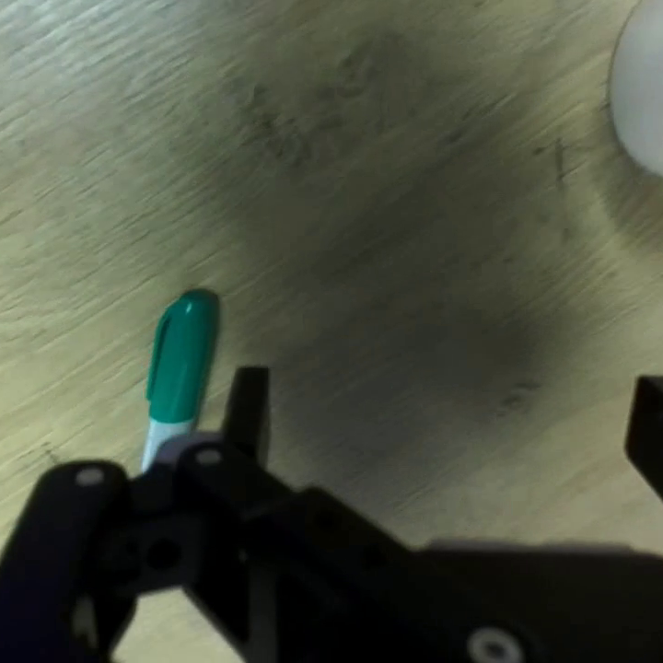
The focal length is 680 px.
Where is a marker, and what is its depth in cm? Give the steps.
Position in the image: (188, 328)
Endpoints: (165, 440), (195, 290)
Size in the image = sqrt((195 - 165)^2 + (440 - 290)^2) = 153 px
True size ≈ 6.1 cm
Distance from the camera = focal length * true size / size in the image = 680 * 6.1 / 153 = 27.1 cm
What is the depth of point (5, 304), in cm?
25.5
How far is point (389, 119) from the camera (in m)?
0.257
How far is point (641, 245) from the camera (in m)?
0.298
